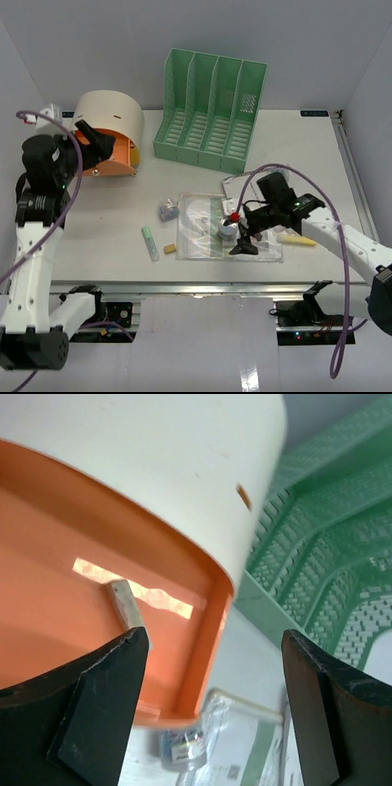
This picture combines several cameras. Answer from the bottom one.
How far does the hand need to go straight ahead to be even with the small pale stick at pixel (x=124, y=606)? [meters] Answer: Along the tool axis, the small pale stick at pixel (x=124, y=606) sits beyond the tool tip by 0.056 meters.
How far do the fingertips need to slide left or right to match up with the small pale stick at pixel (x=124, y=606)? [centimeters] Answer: With respect to the gripper tips, the lateral displacement of the small pale stick at pixel (x=124, y=606) is 6.4 centimeters to the left.
